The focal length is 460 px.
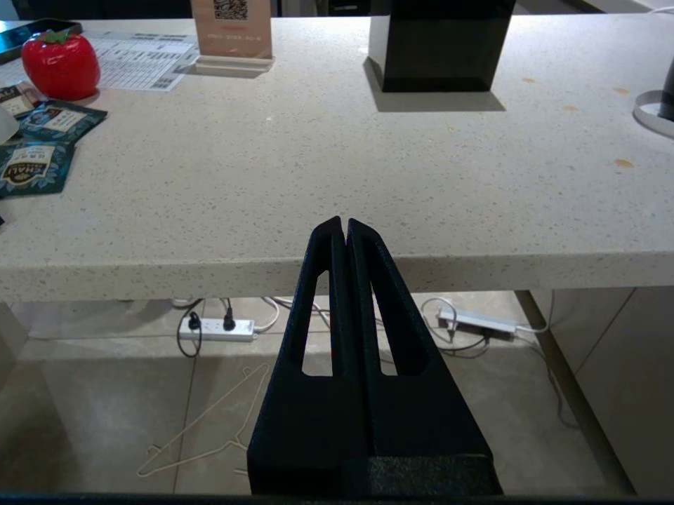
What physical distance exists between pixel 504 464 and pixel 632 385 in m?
0.347

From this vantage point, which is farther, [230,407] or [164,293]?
[230,407]

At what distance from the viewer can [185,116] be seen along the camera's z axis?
0.529m

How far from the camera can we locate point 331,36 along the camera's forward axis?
2.469 feet

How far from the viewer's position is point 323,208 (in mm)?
405

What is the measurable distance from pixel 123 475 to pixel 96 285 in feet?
3.214

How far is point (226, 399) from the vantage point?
4.124 ft

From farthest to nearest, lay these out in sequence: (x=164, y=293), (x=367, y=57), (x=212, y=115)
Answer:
(x=367, y=57) > (x=212, y=115) > (x=164, y=293)

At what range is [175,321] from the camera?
143.4 cm

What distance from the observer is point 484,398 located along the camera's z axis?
1273mm

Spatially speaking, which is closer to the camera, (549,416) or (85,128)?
(85,128)

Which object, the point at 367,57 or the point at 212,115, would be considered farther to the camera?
the point at 367,57

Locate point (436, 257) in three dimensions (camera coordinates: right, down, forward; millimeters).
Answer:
(78, 4, 367)

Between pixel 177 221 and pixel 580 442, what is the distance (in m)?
1.219

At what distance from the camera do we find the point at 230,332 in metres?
1.413

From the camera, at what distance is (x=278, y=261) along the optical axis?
354 millimetres

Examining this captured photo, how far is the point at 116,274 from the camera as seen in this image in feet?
1.150

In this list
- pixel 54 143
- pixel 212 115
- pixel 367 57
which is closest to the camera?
pixel 54 143

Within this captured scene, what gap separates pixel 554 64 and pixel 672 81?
0.607 ft

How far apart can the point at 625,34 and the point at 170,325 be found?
1332 mm

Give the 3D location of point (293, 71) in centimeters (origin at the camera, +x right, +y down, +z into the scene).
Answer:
(-6.2, -25.3, 63.8)

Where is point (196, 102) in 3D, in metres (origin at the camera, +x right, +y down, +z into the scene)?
(-0.176, -0.187, 0.559)

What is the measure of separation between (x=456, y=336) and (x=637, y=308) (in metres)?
0.510
